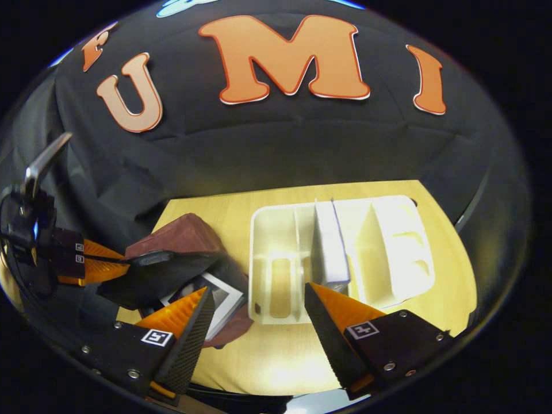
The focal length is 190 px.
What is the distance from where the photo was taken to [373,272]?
36.0 centimetres

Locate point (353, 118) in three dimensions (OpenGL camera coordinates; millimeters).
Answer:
(210, 259, -397)

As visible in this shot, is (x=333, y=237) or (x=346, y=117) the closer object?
(x=333, y=237)

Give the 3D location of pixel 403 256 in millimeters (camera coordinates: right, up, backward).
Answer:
(247, -100, -276)

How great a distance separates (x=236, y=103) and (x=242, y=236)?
1.373 feet

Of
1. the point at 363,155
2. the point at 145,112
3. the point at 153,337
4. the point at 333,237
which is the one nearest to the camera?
the point at 153,337

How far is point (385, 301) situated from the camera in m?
0.27

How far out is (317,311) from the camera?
0.364 feet

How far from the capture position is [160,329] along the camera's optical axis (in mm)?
65

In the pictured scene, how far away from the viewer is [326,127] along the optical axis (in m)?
0.43

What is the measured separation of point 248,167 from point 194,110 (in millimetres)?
253

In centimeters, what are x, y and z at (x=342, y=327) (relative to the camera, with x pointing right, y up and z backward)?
(3.9, -7.2, -7.5)

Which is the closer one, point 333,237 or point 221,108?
point 333,237

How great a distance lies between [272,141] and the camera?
1.539 ft

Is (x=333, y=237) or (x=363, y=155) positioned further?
(x=363, y=155)

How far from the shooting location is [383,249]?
1.038 ft

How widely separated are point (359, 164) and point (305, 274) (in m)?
0.42

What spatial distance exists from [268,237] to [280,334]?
0.29 m

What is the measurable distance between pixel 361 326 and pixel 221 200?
656mm

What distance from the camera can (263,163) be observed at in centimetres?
54.1

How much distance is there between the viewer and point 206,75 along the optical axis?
0.947 ft

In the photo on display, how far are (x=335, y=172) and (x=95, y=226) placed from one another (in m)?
0.92

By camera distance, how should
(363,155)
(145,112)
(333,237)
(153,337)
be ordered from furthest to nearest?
(363,155)
(145,112)
(333,237)
(153,337)
